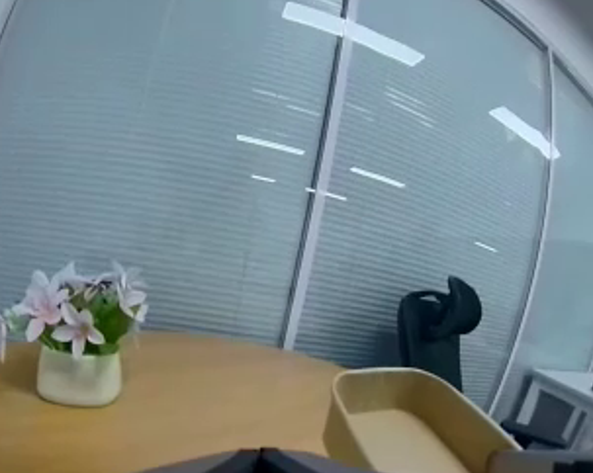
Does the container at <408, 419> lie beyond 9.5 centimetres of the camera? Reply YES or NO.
YES
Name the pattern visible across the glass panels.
Thin horizontal lines
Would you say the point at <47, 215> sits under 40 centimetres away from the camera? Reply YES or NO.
NO
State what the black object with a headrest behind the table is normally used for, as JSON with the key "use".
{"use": "sitting on"}
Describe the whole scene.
An office-like room has a wooden table holding a white pot of pink and white flowers, with an open tan bin at the lower right. Behind the table are a black chair with a headrest and tall glass panels with closed blinds. Ceiling lights are reflected in the glass.
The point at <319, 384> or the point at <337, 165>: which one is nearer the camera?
the point at <319, 384>
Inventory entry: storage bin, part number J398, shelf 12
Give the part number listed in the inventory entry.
J398
